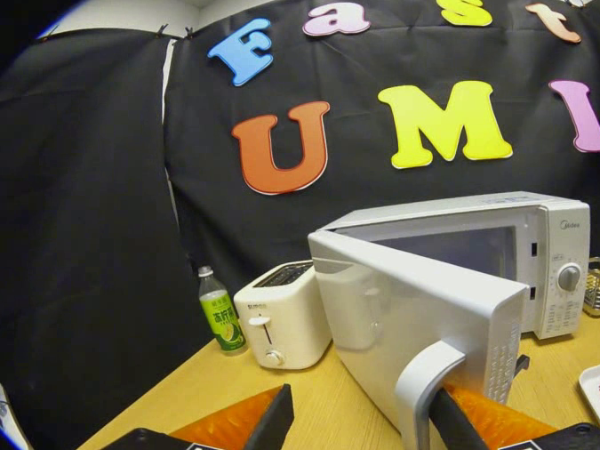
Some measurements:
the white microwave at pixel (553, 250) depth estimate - 26 centimeters.
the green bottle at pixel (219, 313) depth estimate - 50 centimeters.
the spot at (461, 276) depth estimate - 13 centimeters.
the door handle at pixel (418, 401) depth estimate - 10 centimeters.
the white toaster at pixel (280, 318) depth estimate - 40 centimeters.
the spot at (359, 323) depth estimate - 25 centimeters.
